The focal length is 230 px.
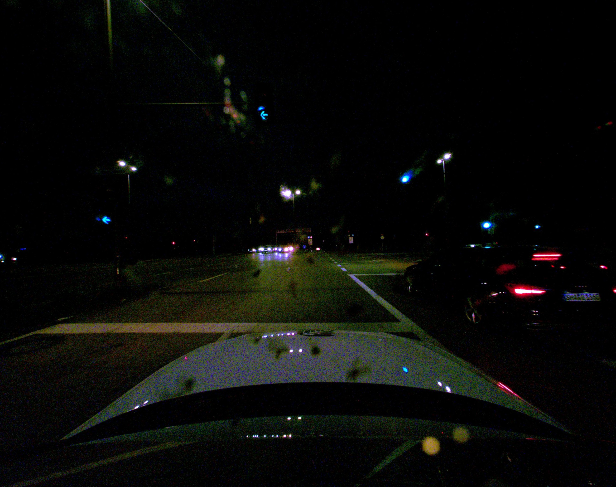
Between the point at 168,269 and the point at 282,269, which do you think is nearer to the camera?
the point at 282,269

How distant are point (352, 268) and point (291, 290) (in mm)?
7367

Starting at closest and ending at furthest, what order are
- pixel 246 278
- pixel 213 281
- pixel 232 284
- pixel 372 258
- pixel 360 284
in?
pixel 360 284
pixel 232 284
pixel 213 281
pixel 246 278
pixel 372 258

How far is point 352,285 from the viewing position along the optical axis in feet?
28.1

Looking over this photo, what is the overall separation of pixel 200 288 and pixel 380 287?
21.4 ft

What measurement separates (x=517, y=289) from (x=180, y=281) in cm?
1146

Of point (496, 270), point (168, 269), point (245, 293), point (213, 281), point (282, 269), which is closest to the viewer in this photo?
point (496, 270)

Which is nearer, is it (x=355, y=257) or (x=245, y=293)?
(x=245, y=293)

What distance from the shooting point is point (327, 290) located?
784cm

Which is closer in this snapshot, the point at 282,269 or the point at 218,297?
the point at 218,297

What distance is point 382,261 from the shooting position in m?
20.6

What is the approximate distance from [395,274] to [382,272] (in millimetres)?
801

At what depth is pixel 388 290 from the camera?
24.8ft

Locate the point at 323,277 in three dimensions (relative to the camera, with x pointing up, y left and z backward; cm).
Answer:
(-167, -52, -1114)

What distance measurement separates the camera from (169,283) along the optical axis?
994 cm

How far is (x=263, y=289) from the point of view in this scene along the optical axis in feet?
27.0

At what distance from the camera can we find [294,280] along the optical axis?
33.1 feet

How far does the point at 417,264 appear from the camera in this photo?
241 inches

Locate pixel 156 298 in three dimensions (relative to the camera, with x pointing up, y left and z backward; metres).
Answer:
(-1.69, 4.74, -7.03)

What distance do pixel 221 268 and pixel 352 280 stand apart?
10694 millimetres

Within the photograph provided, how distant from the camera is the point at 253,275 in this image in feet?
39.8

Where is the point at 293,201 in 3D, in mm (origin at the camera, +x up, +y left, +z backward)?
(7402, 3460, -42283)

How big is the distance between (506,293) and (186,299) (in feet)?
25.0
